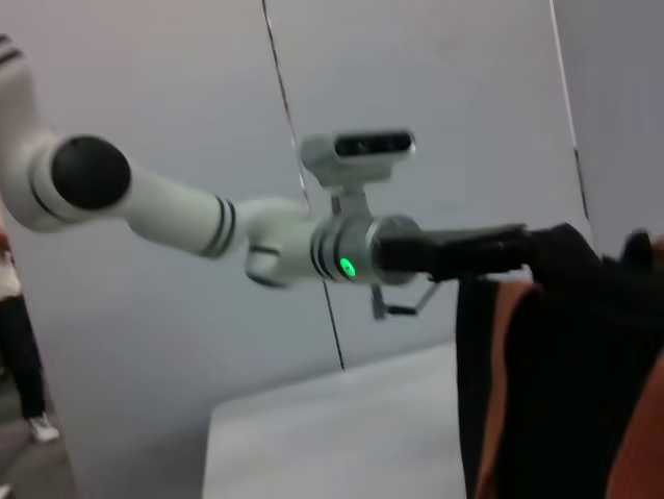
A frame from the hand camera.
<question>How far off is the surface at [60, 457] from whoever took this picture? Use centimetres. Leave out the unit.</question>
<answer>270.5</answer>
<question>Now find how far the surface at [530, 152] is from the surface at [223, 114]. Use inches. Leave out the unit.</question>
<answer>18.1</answer>
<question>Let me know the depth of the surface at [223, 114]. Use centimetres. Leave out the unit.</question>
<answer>89.2</answer>
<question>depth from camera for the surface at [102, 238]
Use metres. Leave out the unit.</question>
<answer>0.882</answer>
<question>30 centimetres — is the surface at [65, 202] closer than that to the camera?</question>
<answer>No</answer>
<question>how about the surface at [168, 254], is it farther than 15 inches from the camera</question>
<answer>Yes</answer>
